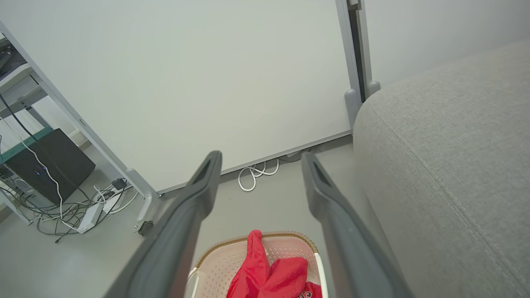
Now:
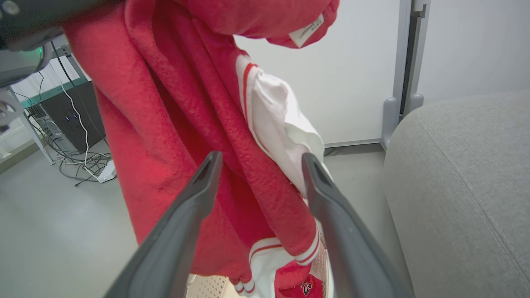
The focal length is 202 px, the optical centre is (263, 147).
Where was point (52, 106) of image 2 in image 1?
[18, 164]
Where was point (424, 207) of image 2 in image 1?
[391, 193]
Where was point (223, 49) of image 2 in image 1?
moved
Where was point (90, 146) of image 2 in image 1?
[65, 198]
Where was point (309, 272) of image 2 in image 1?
[307, 280]
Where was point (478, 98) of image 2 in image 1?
[422, 75]
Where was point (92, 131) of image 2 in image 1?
[63, 182]
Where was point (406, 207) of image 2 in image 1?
[378, 195]
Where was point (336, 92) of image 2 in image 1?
[296, 95]
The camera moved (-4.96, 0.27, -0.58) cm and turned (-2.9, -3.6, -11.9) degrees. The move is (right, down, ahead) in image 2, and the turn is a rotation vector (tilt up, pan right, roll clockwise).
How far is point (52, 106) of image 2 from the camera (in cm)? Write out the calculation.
In image 1: (18, 164)
Lens distortion: too large to triangulate
Depth ≈ 137.9 cm
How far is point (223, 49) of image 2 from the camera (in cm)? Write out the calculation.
In image 1: it moved, so can't triangulate
Depth ≈ 10.8 cm
